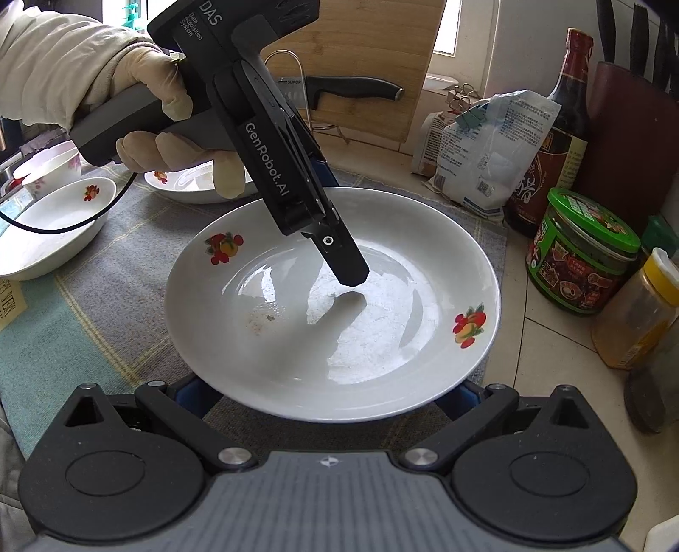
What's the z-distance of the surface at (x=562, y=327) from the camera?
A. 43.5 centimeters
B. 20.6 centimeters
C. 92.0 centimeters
B
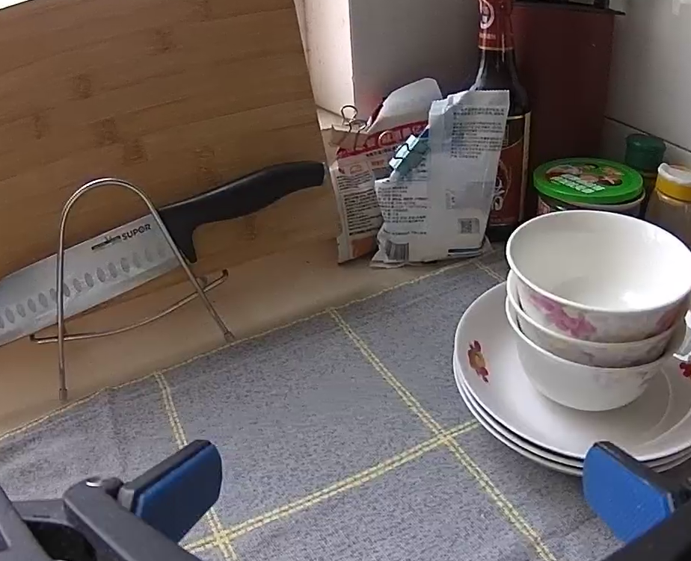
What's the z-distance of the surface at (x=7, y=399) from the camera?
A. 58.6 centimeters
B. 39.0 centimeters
B
